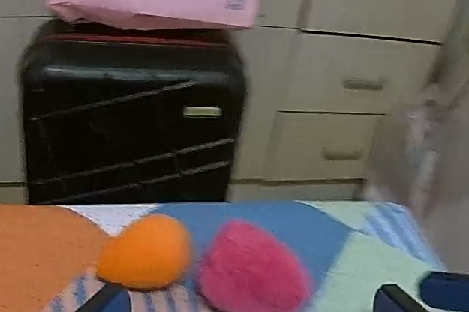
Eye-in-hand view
After exchanging the two side halves of this picture, would the right half contain the orange ball?
yes
Looking at this photo directly, which side of the picture is the orange ball on, right or left?
left
